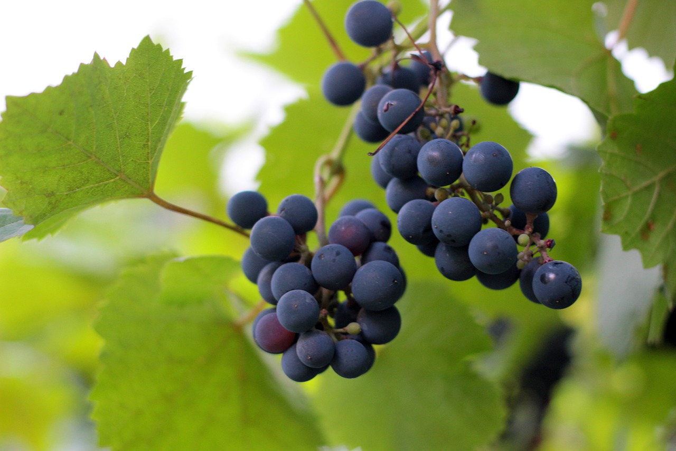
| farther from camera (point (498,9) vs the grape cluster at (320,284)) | Point (498,9). |
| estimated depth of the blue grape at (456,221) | 23.5 cm. |
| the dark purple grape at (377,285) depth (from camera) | 24.2 cm. |
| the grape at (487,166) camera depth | 23.4 cm. |
